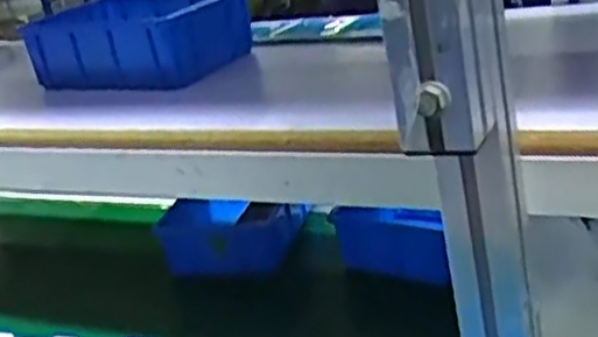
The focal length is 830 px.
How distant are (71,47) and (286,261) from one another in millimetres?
355

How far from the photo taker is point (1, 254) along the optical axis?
1.240m

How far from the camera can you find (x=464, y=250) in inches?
19.36

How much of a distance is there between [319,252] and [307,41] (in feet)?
0.856

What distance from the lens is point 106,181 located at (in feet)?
2.192

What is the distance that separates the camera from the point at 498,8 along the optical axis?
1.481ft

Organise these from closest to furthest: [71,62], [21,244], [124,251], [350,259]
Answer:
[71,62]
[350,259]
[124,251]
[21,244]

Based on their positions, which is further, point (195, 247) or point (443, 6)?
point (195, 247)

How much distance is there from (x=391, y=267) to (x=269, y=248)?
0.158 meters

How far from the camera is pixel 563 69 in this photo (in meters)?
0.612

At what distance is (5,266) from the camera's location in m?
1.247

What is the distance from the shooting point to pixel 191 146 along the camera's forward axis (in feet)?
1.976

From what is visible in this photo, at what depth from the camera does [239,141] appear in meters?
0.589

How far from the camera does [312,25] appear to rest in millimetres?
778

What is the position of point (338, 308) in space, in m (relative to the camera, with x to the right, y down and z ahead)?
(0.042, 0.148, 0.875)

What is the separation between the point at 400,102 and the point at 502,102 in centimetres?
6.9

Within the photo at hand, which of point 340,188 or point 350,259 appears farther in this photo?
point 350,259

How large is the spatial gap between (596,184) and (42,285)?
3.120 ft

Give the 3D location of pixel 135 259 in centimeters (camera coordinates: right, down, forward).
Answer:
(-21.6, 12.0, 109.0)

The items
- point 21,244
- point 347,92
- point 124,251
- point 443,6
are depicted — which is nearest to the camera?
point 443,6

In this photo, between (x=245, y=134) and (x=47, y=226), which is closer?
(x=245, y=134)

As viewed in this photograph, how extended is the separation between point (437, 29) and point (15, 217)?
93.1 centimetres

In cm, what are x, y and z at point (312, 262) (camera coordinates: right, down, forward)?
(1.6, 10.5, 92.2)
